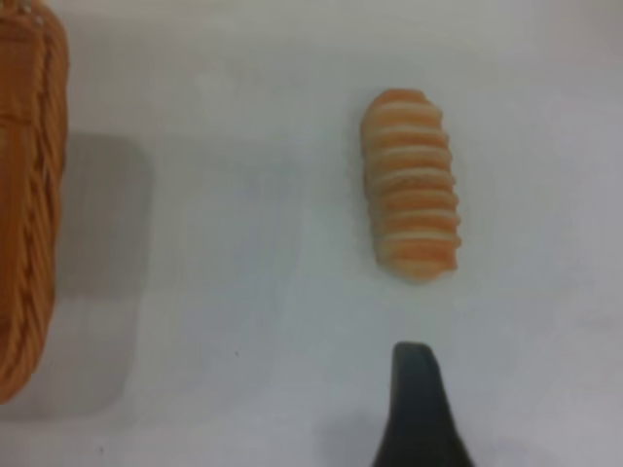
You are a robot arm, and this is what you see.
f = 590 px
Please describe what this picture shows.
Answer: A ridged, golden-brown item resembling a piece of bread lies on a pale surface, with part of a brown woven basket at the left edge and a dark gripper finger at the bottom.
If I'm looking through this camera, how far away is the surface at (178, 165)?
Answer: 17.7 inches
what depth is the surface at (359, 426) at
Answer: 15.5 inches
how about the bread located at (411, 180), is it farther than 8.8 inches from the camera
(Y/N)
Answer: Y
what depth is the surface at (309, 79) at
Answer: 19.0 inches
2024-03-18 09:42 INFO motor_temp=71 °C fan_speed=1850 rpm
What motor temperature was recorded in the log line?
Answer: 71 °C
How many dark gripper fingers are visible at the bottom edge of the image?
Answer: One dark finger.
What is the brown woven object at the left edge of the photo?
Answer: It appears to be a basket, only partly in view.
